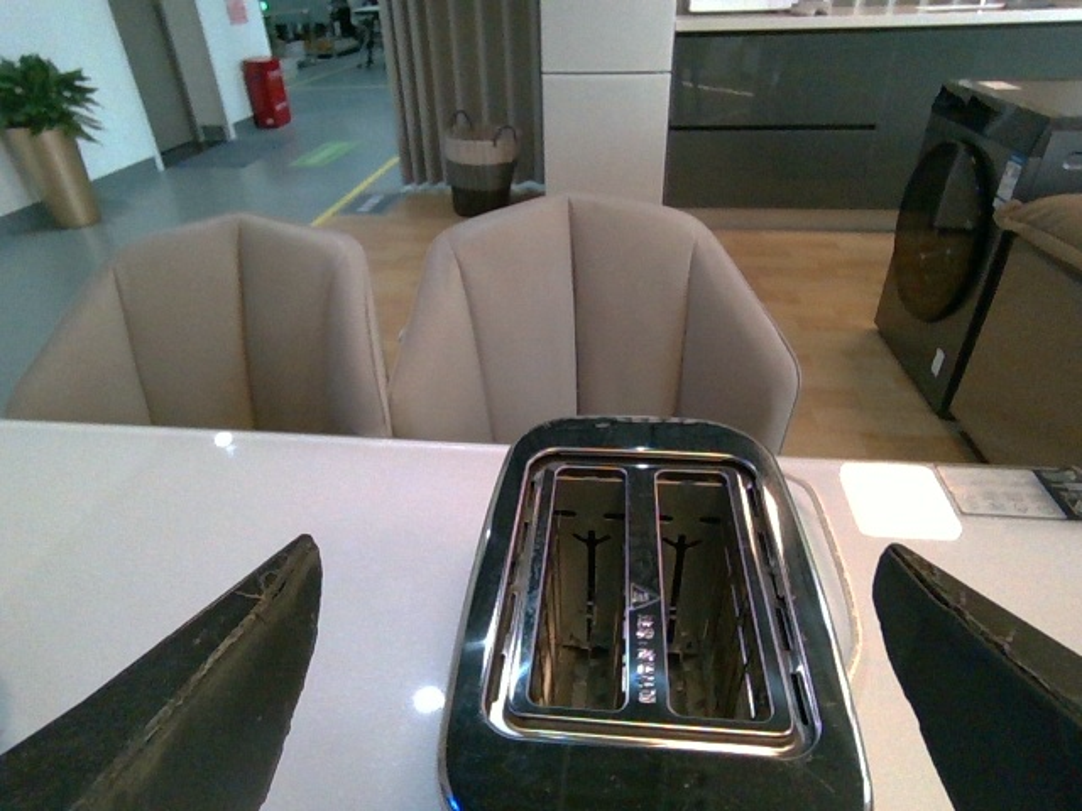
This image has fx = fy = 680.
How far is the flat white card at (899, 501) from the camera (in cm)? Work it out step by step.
True span ≈ 9.5 cm
Endpoints: (848, 499), (951, 503)
Span in pixels = √((951 - 848)² + (503 - 499)²) = 103 px
Depth = focal length × true span / span in pixels = 680 × 9.5 / 103 = 62.7 cm
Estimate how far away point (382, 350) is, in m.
0.791
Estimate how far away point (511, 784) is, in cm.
22.0
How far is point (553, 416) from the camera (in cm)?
88.8
